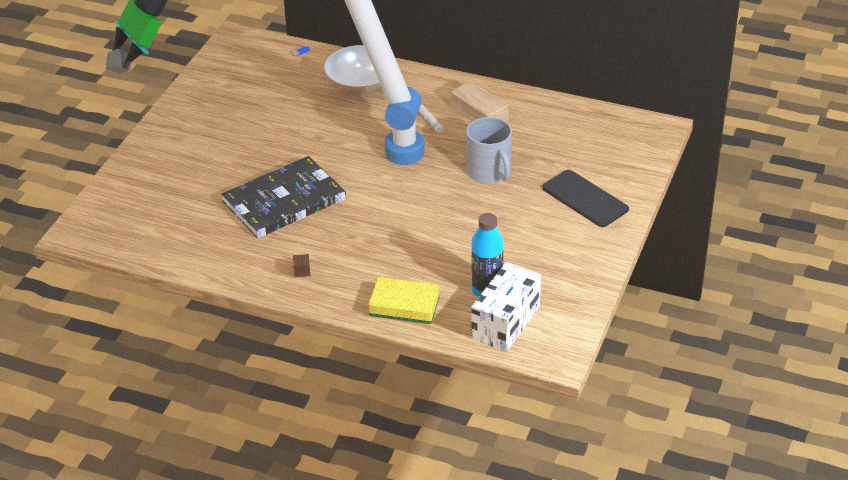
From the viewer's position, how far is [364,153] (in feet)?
9.88

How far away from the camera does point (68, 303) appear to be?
380.7 centimetres

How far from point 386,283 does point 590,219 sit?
0.40 meters

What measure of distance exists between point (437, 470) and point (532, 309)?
2.762 ft

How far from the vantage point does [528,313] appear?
8.693 feet

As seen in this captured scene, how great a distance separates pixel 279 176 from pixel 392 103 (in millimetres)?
247

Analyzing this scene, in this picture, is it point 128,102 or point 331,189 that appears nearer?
point 331,189

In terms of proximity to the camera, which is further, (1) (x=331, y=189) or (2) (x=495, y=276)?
(1) (x=331, y=189)

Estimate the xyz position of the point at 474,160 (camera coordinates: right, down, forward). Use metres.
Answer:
(0.092, -0.144, 2.913)

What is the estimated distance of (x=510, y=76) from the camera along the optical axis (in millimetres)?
3549

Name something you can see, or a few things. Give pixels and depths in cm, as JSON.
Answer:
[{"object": "sponge", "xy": [404, 300], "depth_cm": 266.9}, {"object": "phone", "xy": [585, 198], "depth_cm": 288.7}]

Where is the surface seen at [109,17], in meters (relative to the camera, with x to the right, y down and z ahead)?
(-0.923, -0.653, 4.714)

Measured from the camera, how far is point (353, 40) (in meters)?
3.65

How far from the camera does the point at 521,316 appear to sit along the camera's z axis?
103.25 inches

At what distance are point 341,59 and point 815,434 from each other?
129.8 centimetres

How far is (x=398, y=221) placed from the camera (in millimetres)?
2863

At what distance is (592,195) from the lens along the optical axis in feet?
9.49

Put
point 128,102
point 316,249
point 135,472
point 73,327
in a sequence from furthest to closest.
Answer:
point 128,102 → point 73,327 → point 135,472 → point 316,249
